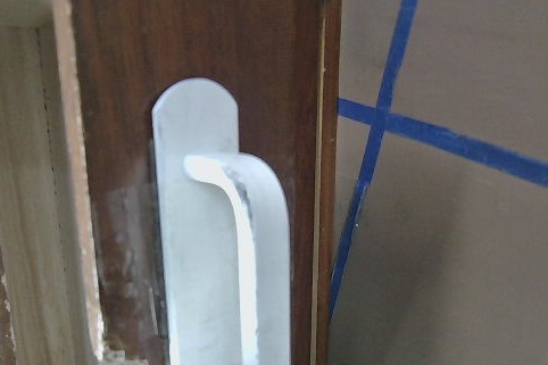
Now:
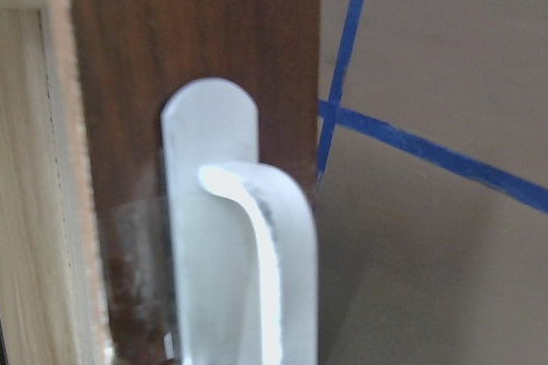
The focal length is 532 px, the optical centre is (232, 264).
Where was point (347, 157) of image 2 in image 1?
[398, 167]
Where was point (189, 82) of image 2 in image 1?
moved
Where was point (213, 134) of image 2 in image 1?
moved
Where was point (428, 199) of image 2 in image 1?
[494, 211]
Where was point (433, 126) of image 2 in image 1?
[501, 130]
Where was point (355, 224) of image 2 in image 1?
[407, 240]
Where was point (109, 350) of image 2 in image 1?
moved
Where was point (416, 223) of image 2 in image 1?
[480, 237]
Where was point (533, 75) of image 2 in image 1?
out of view
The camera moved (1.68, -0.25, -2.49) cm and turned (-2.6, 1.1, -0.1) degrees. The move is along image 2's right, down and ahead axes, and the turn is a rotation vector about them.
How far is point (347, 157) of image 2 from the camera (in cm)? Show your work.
Same point in image 1: (398, 167)
Lens distortion: small
Without the rotation = (398, 167) rotated by (2.6, -1.1, 0.1) degrees = (389, 143)
Shift in x = 389 - 347 = 42 px
Pixels from centre = 389 - 232 = 157 px
Depth = (focal length * move right - pixels from centre * move ahead) / shift = (532 * 1.68 - 157 * (-2.49)) / 42 = (893.76 - (-390.93)) / 42 = 1284.69 / 42 = 30.6 cm
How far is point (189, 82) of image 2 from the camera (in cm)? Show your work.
Same point in image 1: it moved, so can't triangulate
Estimated depth: about 13.3 cm
